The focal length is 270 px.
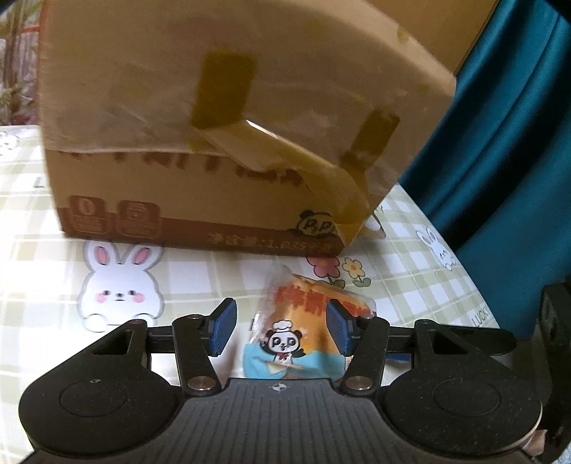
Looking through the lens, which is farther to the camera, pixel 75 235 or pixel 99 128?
pixel 75 235

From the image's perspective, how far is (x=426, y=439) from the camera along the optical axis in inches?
1.43

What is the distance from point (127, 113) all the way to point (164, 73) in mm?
26

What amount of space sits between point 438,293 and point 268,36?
13.49 inches

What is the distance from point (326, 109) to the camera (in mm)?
121

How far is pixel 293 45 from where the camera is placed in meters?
0.09

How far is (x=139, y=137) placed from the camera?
0.362 feet

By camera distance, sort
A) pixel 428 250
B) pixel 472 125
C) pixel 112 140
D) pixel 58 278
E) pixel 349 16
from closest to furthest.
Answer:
1. pixel 349 16
2. pixel 112 140
3. pixel 58 278
4. pixel 428 250
5. pixel 472 125

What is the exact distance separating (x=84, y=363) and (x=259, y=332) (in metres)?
0.14

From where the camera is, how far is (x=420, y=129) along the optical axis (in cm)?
14.2

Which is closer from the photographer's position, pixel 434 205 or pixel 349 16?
pixel 349 16

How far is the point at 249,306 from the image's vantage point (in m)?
0.20

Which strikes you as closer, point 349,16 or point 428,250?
point 349,16

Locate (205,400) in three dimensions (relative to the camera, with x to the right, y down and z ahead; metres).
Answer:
(-0.018, 0.038, 0.052)

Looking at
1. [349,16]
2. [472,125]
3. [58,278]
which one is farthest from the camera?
[472,125]

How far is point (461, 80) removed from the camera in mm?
411

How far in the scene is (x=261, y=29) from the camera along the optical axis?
0.08m

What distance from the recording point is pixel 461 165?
0.49m

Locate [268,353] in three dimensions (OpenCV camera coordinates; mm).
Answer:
(-10, 81, 178)

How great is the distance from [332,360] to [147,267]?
0.16 m

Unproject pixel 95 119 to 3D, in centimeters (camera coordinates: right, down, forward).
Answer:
(-8.9, -5.7, 9.3)

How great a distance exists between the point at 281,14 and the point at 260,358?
7.82 inches

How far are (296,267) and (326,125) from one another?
5.65 inches
